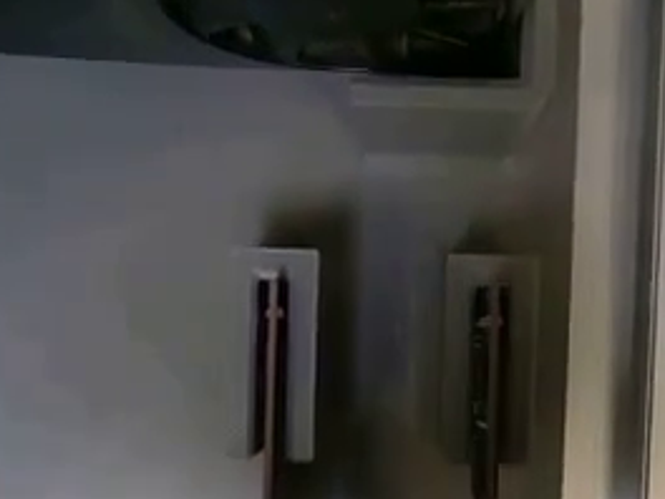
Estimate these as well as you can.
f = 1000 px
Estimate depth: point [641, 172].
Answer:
Maybe 18.7 centimeters.
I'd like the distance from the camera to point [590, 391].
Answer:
I'd say 18.4 centimeters.
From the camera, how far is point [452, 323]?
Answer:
18.2 centimeters from the camera.
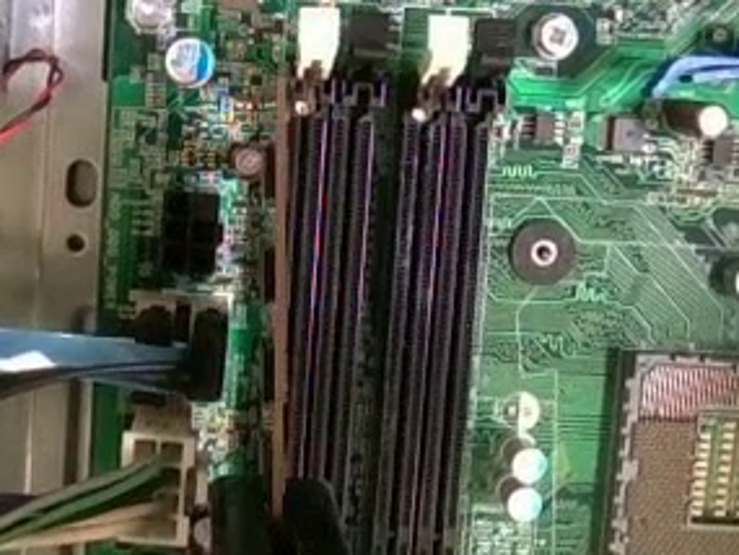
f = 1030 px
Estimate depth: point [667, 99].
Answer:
Maybe 19.2 centimeters.
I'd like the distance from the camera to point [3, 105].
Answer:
I'd say 18.5 centimeters.
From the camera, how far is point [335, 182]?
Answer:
18.0 centimeters from the camera.
